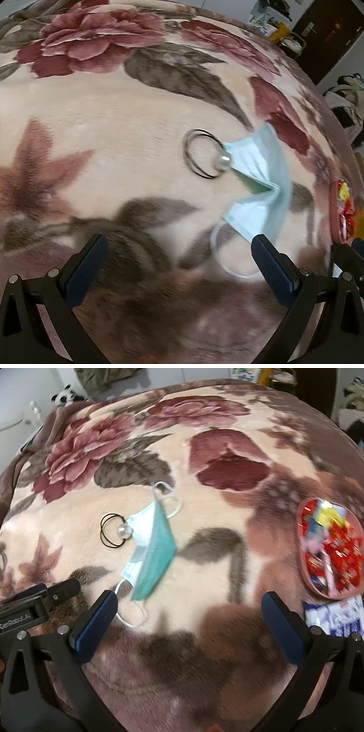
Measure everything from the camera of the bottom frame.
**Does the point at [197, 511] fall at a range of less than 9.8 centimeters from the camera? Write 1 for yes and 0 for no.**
0

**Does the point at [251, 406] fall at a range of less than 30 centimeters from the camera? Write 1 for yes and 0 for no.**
0

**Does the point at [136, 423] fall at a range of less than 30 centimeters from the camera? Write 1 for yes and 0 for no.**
0

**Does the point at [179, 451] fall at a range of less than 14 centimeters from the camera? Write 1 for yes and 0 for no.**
0

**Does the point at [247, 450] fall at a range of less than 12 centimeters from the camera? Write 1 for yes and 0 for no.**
0

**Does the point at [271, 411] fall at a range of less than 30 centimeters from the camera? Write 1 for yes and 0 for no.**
0

